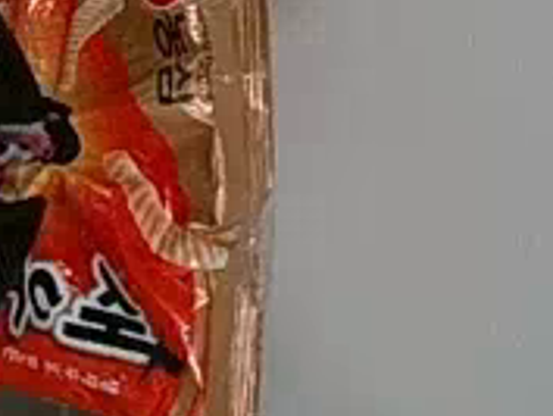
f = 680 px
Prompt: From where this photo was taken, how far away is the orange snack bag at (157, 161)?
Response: 17.0cm

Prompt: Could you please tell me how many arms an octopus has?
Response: Eight arms

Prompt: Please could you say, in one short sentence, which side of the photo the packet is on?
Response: The packet is on the left side of the photo.

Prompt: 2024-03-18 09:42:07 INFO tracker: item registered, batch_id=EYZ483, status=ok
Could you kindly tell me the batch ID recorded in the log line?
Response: EYZ483

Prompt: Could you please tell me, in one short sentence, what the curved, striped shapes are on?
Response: The curved, striped shapes are printed on the shiny snack packet.

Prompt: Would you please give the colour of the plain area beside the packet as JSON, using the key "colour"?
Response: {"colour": "grey"}

